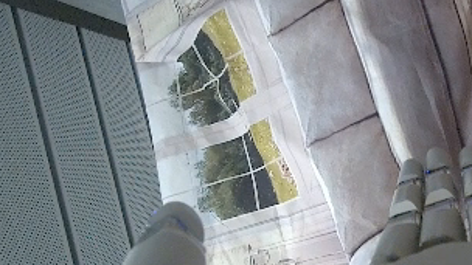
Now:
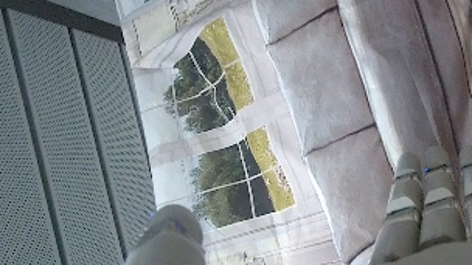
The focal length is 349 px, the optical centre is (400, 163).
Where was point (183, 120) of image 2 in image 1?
[188, 113]
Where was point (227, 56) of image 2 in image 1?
[230, 48]
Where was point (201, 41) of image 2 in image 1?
[203, 33]
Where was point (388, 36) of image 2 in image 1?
[390, 24]
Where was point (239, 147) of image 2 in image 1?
[243, 140]
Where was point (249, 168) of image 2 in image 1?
[253, 160]
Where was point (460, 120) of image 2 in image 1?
[463, 107]
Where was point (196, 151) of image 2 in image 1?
[200, 144]
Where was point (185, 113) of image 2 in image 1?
[189, 107]
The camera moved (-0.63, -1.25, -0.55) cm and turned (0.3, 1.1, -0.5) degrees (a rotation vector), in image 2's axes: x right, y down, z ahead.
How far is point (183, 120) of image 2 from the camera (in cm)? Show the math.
Same point in image 1: (188, 113)
Lens distortion: small
Without the rotation = (188, 113) rotated by (-0.3, -1.1, 0.5) degrees = (179, 112)
Shift in y = 112 − 120 = -8 px, too small to triangulate
Estimated depth ≈ 73.6 cm
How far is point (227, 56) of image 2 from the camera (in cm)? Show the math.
Same point in image 1: (230, 48)
Lens distortion: small, but non-square pixels can throw off triangulation
Estimated depth ≈ 63.4 cm
